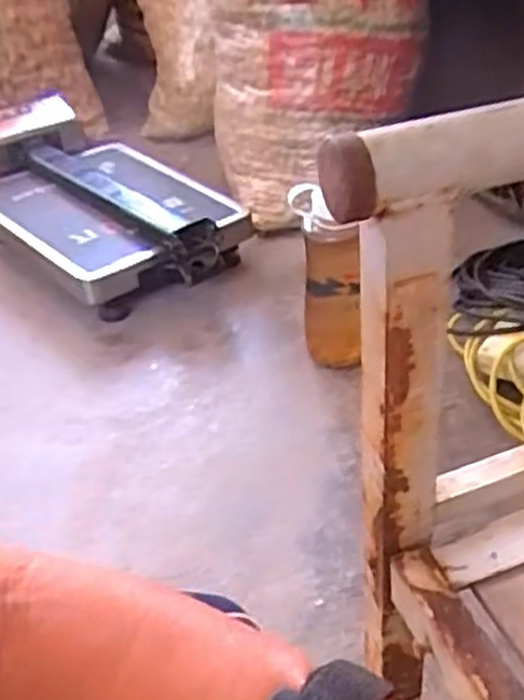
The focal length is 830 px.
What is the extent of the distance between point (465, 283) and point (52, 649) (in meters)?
1.037

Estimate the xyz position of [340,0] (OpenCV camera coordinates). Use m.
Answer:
(0.129, -0.559, 1.362)

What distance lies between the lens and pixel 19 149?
1421 millimetres

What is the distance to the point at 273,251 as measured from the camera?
1.437 m

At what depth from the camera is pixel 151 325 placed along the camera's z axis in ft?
3.986

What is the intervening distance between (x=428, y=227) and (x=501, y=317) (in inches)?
32.63

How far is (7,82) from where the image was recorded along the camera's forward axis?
1526mm

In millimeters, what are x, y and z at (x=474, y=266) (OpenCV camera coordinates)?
(328, -128, 1257)

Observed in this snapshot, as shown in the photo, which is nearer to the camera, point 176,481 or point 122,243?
point 176,481

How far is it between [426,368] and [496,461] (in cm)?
12.3

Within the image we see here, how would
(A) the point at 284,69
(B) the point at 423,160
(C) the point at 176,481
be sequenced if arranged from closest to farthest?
(B) the point at 423,160, (C) the point at 176,481, (A) the point at 284,69

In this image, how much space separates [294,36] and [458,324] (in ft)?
1.778

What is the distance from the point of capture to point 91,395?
1.124 metres

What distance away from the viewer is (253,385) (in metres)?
1.096

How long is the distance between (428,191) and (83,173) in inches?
43.43

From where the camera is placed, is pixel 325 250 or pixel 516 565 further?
pixel 325 250

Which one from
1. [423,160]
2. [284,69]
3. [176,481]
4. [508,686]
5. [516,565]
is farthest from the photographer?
[284,69]

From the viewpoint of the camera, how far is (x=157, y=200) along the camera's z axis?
1.299 meters

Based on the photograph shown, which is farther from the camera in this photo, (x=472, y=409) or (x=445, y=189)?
(x=472, y=409)

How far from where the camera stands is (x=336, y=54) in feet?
4.452

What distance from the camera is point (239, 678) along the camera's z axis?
0.254 metres

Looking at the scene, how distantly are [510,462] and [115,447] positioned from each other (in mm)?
672

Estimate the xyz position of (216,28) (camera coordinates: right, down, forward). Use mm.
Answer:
(-72, -540, 1454)
